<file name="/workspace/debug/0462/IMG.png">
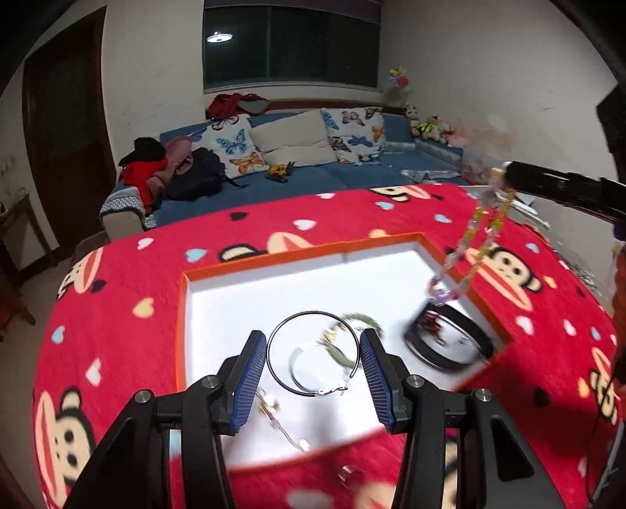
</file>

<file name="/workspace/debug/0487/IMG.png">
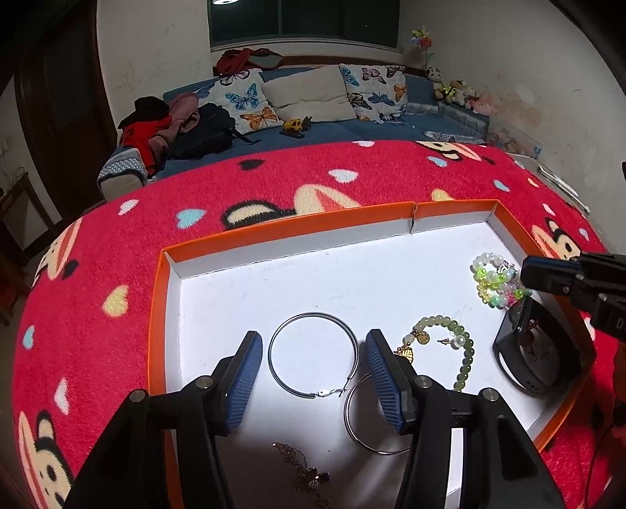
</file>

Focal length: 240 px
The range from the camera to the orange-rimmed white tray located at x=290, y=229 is 6 inches.
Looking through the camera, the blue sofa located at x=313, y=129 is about 47 inches away.
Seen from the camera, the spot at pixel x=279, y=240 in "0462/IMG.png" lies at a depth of 13 inches.
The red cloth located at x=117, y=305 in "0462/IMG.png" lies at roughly 9 inches from the camera.
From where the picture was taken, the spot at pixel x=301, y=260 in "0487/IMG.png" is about 6 inches away.
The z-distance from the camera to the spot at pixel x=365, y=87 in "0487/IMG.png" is 51 inches.
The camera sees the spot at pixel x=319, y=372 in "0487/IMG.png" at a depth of 5 inches.
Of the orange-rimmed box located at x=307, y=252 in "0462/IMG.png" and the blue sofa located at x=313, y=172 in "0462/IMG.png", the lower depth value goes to the orange-rimmed box.
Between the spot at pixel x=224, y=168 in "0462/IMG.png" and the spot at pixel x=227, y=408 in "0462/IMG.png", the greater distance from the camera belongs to the spot at pixel x=224, y=168 in "0462/IMG.png".
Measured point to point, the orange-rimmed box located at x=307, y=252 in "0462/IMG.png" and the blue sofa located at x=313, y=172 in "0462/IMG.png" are 52 inches apart.
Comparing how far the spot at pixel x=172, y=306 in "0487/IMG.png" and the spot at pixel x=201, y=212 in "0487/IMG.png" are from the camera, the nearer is the spot at pixel x=172, y=306 in "0487/IMG.png".
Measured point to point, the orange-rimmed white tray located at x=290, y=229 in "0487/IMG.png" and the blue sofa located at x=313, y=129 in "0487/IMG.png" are 51 inches apart.
